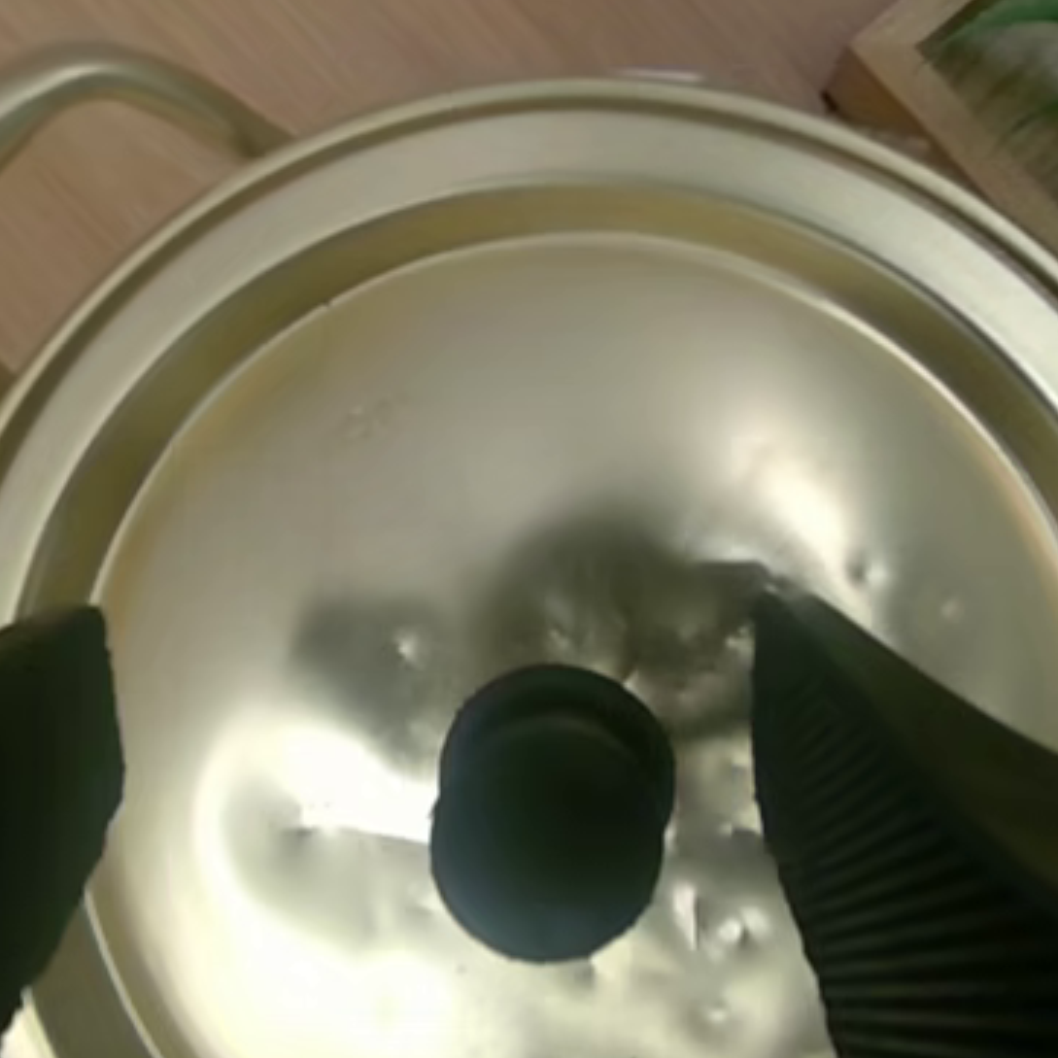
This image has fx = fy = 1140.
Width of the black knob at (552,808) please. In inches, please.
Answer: 0.9
